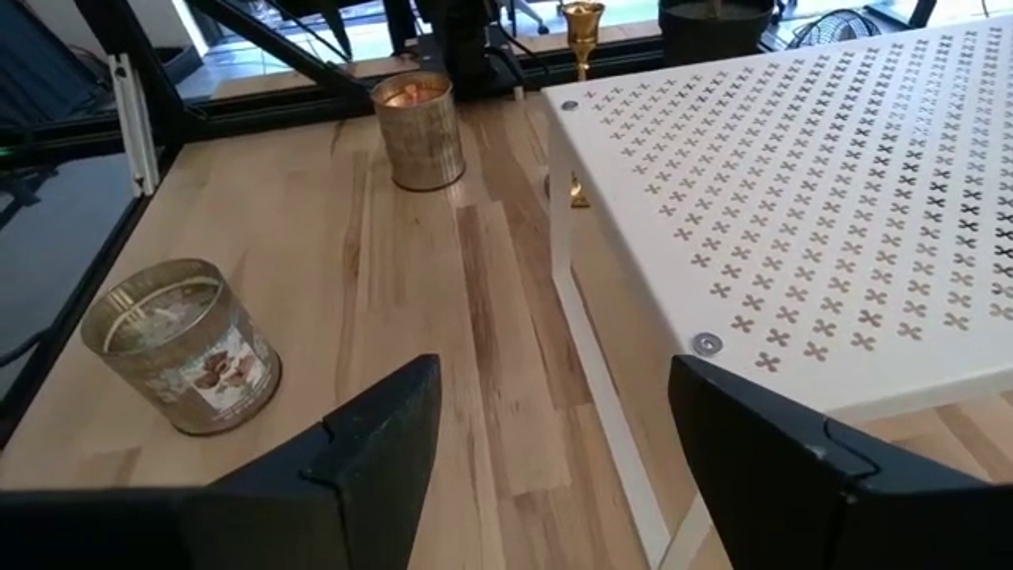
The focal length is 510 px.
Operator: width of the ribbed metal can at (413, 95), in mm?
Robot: 70 mm
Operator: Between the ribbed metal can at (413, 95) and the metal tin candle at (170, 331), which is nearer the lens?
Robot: the metal tin candle
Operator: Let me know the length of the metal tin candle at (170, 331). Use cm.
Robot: 11.4 cm
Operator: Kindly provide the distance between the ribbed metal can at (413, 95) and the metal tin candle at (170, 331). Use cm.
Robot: 30.5 cm
